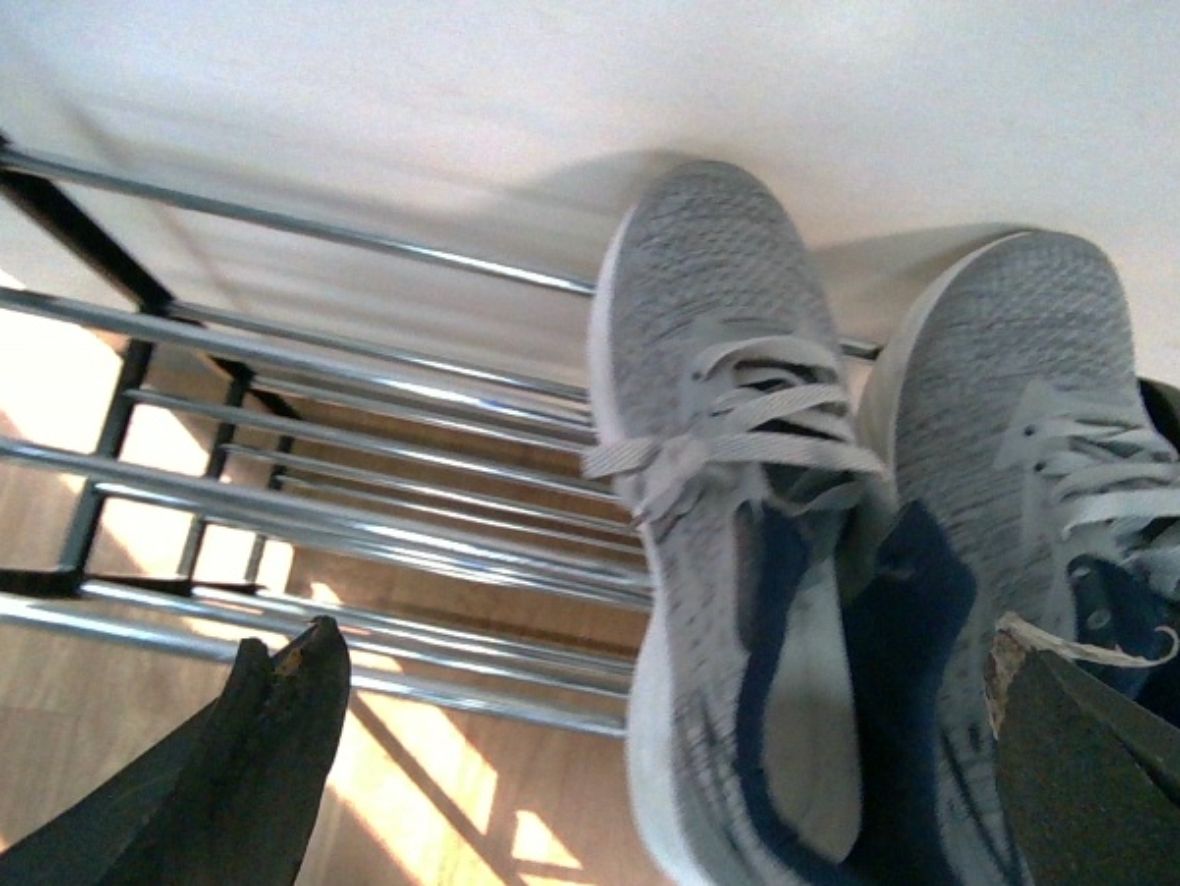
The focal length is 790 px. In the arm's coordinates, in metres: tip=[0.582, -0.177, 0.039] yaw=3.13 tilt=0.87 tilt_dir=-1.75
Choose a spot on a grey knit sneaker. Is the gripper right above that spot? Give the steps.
Grey knit sneaker: pixel (1004, 411)
Going straight down, the gripper lands at: (442, 732)
Gap right in the image ~ 0.147 m
Gap up in the image ~ 0.091 m
Image right, in the arm's axes = (cos(yaw), sin(yaw)) = (cos(3.13), sin(3.13)) = (-1.000, 0.012)
Image up, in the arm's axes = (-sin(yaw), cos(yaw)) = (-0.012, -1.000)
Move = gap right * image right + gap up * image up = 0.147 * (-1.000, 0.012) + 0.091 * (-0.012, -1.000) = (-0.148, -0.089) m
Goal = tip + move = (0.582, -0.177) + (-0.148, -0.089) = (0.434, -0.266) m
Length of the move = sqrt((-0.148)**2 + (-0.089)**2) = 0.173 m
Lined up (within 0.02 m)? 0.173 >= 0.02, so no
